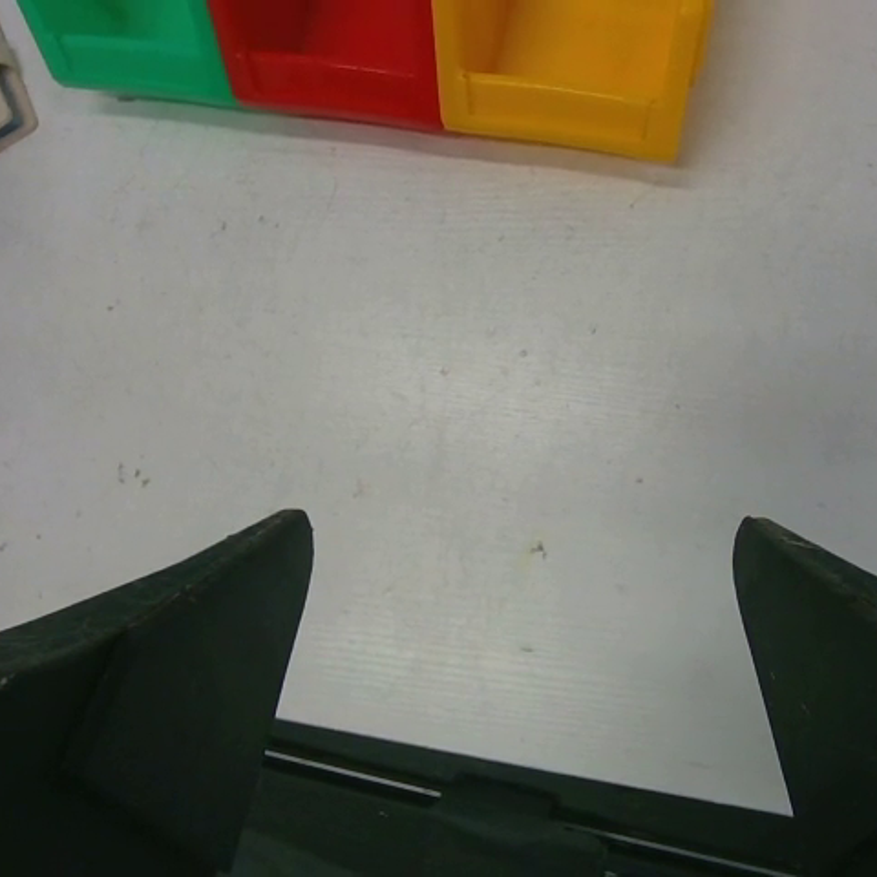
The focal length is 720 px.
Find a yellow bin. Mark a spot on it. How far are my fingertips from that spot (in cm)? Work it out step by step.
Where the fingertips would meet: pixel (521, 526), depth ~ 14.9 cm
Yellow bin: pixel (614, 95), depth ~ 33.5 cm
Forward = object depth - fingertip depth = 33.5 - 14.9 = 18.6 cm
Right of the fingertips ~ 4.0 cm
Down from the fingertips ~ -17.8 cm
Distance = sqrt(forward**2 + right**2 + down**2) = sqrt(18.6**2 + 4.0**2 + (-17.8)**2) = 26.1 cm
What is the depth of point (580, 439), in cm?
36.7
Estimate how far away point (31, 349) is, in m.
0.431
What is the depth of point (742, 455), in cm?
35.2
